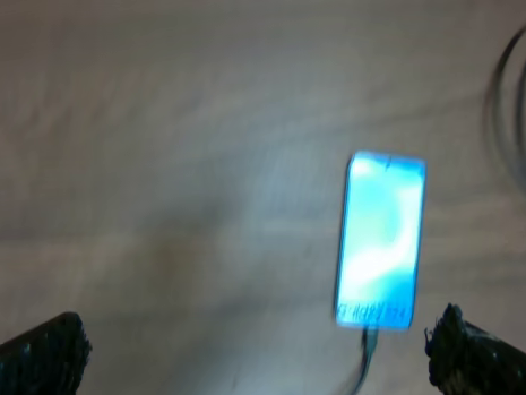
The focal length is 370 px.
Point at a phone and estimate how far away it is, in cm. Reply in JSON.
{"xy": [386, 177], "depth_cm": 35.1}
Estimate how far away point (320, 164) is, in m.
0.355
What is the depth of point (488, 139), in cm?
37.4
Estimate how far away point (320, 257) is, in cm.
35.0
